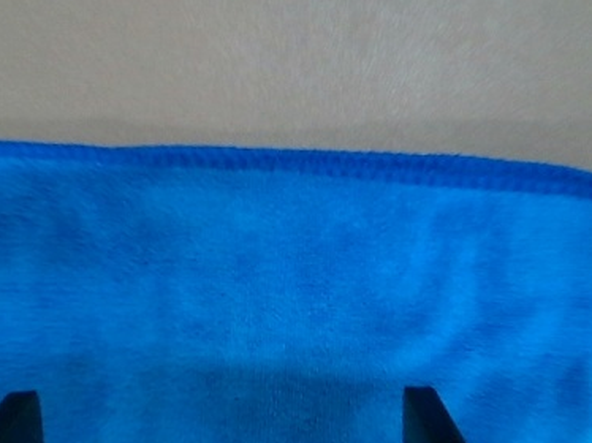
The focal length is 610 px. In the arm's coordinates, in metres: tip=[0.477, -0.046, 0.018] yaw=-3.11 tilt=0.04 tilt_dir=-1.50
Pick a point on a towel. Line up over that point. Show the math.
Towel: at (214, 301)
Going straight down, the gripper lands at: (226, 377)
Error right in the image ≈ -0.003 m
Error up in the image ≈ 0.023 m
Image right, in the arm's axes = (cos(yaw), sin(yaw)) = (cos(-3.11), sin(-3.11)) = (-1.000, -0.032)
Image up, in the arm's axes = (-sin(yaw), cos(yaw)) = (0.032, -1.000)
Move = error right × image right + error up × image up = -0.003 × (-1.000, -0.032) + 0.023 × (0.032, -1.000) = (0.004, -0.023) m
Target = tip + move = (0.477, -0.046) + (0.004, -0.023) = (0.481, -0.069) m
Distance to move = √(0.004² + (-0.023)²) = 0.023 m
Lined up before moving (within 0.02 m)? 0.023 ≥ 0.02, so no
